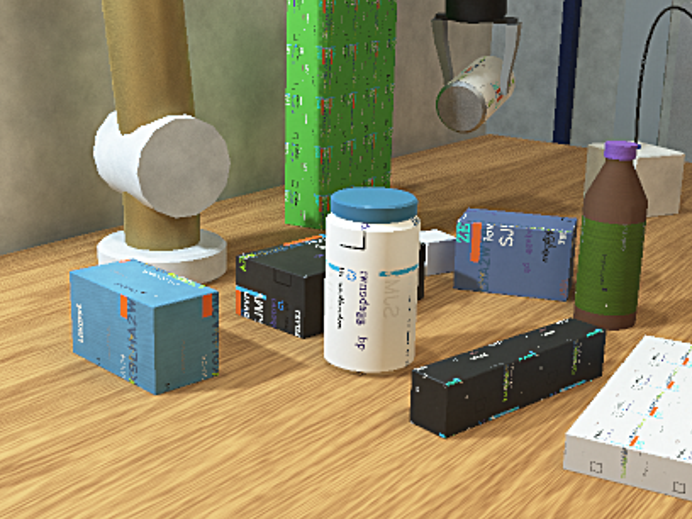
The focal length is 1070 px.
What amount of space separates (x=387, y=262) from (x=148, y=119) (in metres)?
0.34

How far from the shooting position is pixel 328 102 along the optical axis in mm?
1304

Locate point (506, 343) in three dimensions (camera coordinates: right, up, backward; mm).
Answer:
(129, -67, -856)

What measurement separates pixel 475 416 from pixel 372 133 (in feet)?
2.25

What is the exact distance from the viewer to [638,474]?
28.22 inches

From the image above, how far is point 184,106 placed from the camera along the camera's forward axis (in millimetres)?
1087

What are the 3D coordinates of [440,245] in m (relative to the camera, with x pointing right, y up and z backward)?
(0.103, 0.016, -1.168)

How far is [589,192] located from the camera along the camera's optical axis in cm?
100.7

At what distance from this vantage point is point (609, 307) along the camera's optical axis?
3.321 feet

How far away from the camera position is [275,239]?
4.257ft

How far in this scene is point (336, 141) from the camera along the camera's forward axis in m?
1.34

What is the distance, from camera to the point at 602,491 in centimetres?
71.6

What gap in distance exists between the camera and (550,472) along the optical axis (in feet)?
2.43

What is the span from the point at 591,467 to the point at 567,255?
0.39m

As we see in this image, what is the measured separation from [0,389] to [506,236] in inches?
20.28

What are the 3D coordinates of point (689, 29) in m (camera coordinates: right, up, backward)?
(0.775, 0.519, -2.385)
